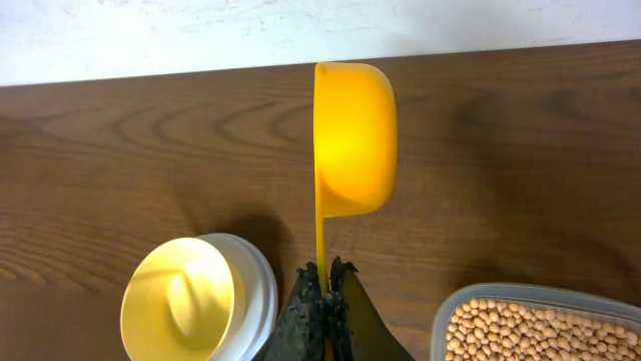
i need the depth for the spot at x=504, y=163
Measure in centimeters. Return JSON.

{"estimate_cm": 34.5}

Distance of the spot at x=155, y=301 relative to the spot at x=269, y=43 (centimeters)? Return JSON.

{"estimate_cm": 34.7}

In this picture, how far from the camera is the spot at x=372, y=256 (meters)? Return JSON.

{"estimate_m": 0.344}

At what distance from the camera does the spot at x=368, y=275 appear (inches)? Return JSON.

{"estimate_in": 13.3}

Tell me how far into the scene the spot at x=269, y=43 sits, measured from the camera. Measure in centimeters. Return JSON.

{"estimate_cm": 44.7}

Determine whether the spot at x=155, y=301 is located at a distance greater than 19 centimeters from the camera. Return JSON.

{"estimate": true}

